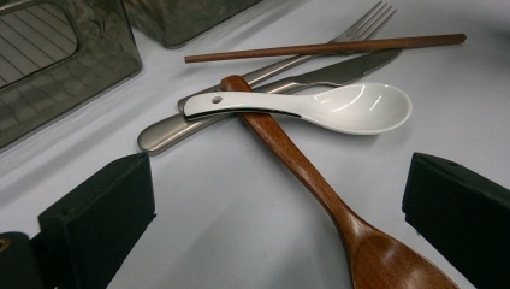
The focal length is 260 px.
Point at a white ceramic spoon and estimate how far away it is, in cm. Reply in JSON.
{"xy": [336, 108], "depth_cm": 16.1}
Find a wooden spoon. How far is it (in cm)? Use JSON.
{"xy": [313, 181], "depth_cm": 12.7}
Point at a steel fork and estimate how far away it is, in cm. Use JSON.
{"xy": [354, 30], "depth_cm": 23.9}
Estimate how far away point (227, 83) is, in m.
0.16
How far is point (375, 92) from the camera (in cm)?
16.6
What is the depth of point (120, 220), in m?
0.07
